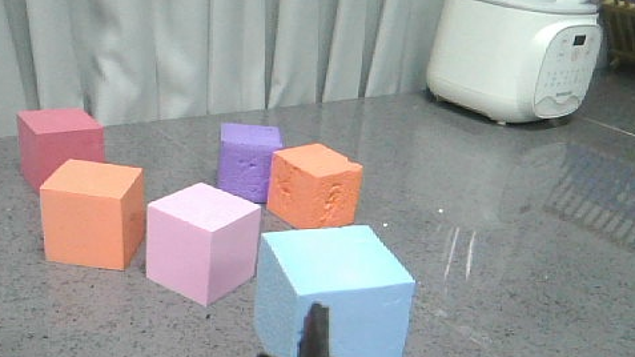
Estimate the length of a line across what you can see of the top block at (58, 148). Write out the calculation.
Real span ≈ 7.6 cm
Opposite edges: (20, 151), (103, 146)
Span in the image = √((103 - 20)² + (151 - 146)²) = 83 px
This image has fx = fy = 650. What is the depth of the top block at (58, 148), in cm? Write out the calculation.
Depth = focal length · real span / span in the image = 650 · 7.6 / 83 = 59.5 cm
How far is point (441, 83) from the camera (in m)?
1.010
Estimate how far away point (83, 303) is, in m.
0.462
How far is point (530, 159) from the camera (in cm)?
86.2
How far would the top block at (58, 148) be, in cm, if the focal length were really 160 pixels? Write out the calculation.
Depth = focal length · real span / span in the image = 160 · 7.6 / 83 = 14.7 cm
